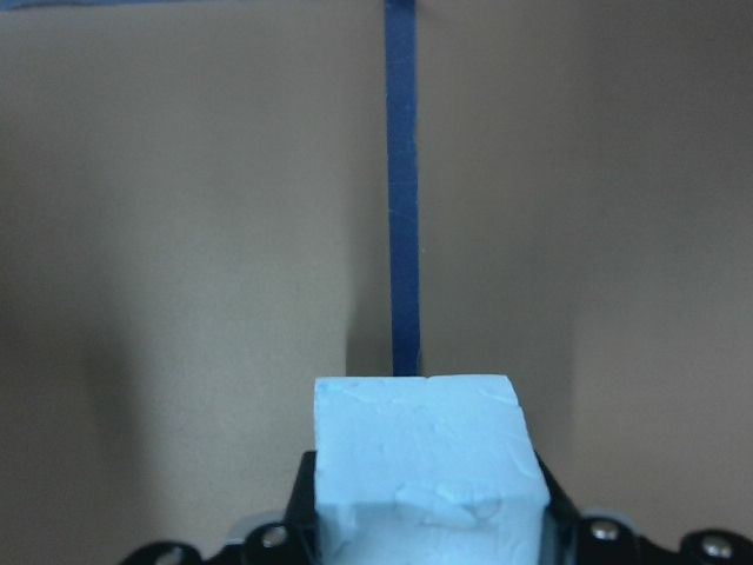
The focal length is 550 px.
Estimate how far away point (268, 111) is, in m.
0.176
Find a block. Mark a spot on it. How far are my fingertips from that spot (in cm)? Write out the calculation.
Where the fingertips would meet: pixel (419, 479), depth ≈ 16.0 cm
Block: pixel (430, 477), depth ≈ 12.9 cm
Ahead = object depth - fingertip depth = 12.9 - 16.0 = -3.1 cm
Right of the fingertips ≈ 0.0 cm
Down from the fingertips ≈ -1.2 cm
Distance = √(ahead² + right² + down²) = √((-3.1)² + 0.0² + (-1.2)²) = 3.3 cm
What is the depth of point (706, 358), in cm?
19.5
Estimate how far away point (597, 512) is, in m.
0.207
